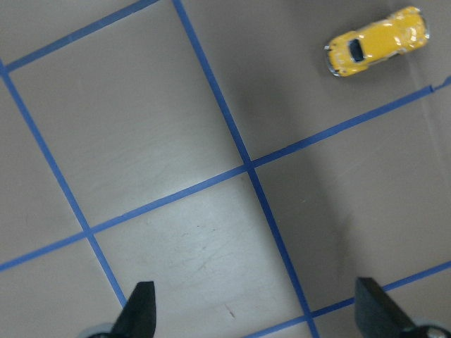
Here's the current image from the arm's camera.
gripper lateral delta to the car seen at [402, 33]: right by 19 centimetres
